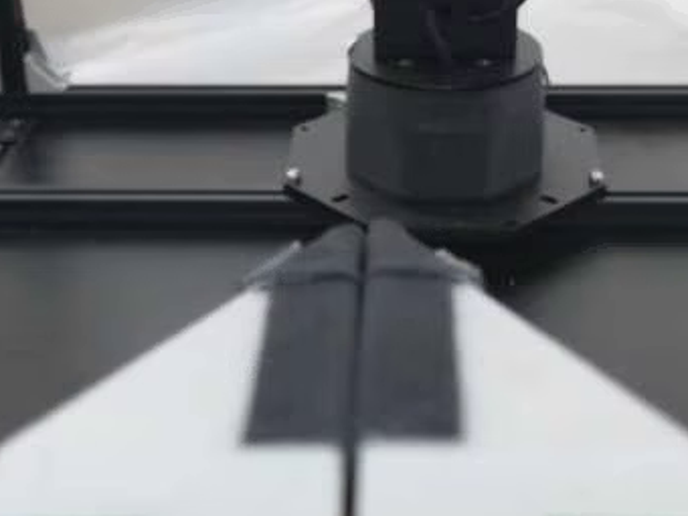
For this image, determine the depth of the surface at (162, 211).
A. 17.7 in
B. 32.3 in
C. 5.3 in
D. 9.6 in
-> B
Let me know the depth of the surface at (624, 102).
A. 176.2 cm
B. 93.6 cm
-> B
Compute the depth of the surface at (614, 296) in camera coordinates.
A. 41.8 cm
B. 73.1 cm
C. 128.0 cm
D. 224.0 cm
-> B
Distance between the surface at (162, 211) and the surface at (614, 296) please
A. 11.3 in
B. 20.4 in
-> A
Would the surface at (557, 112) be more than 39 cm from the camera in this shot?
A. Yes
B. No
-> A
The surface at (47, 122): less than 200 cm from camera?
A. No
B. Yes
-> B
